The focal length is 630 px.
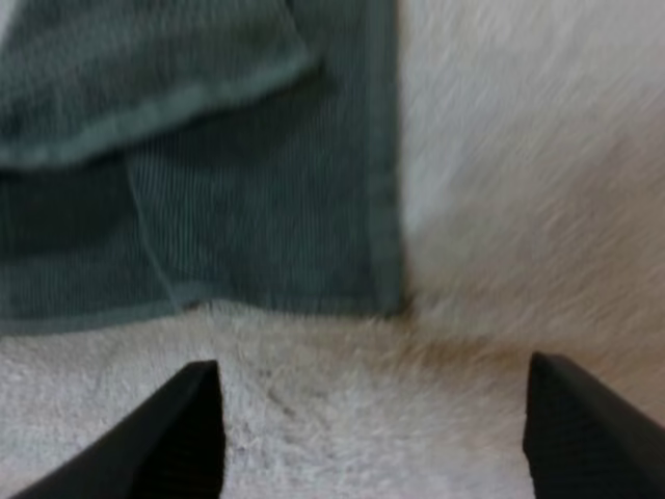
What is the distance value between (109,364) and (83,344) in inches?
0.56

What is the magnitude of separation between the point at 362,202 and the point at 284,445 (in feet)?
0.328

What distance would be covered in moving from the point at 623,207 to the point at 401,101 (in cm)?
9.5

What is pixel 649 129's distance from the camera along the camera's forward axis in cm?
24.2

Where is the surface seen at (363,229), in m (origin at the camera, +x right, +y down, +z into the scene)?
(0.009, -0.012, 0.252)

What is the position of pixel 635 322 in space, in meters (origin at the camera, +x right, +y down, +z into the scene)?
(0.108, 0.023, 0.234)

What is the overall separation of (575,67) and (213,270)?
165 millimetres

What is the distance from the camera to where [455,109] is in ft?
0.833

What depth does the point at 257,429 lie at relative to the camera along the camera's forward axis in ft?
0.812

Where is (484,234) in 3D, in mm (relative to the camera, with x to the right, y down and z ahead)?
(56, -10, 246)

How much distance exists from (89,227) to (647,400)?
9.03 inches

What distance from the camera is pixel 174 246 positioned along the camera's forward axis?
0.860 ft

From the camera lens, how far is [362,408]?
24.3 centimetres

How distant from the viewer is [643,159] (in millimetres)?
241

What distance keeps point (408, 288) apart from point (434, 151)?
56mm

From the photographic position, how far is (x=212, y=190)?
263 mm

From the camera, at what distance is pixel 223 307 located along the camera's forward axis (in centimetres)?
25.6

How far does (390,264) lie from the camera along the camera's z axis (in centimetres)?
24.9
